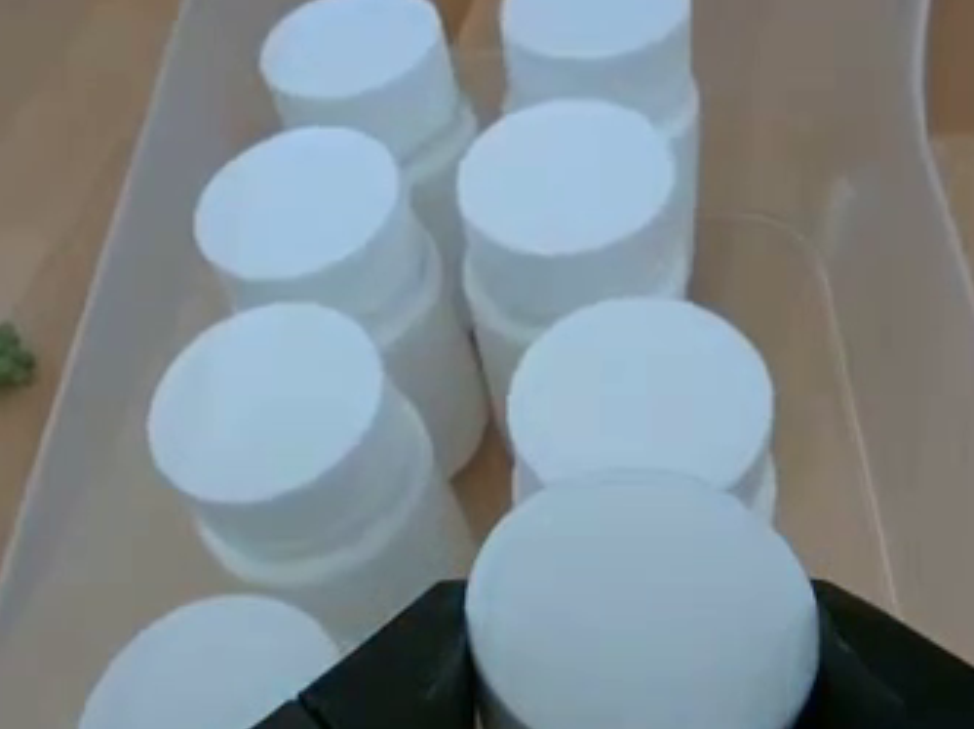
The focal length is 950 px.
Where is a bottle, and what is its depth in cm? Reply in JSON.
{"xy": [288, 437], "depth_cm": 13.2}
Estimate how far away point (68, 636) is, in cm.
20.3
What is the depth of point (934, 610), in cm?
18.3
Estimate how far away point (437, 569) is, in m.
0.16
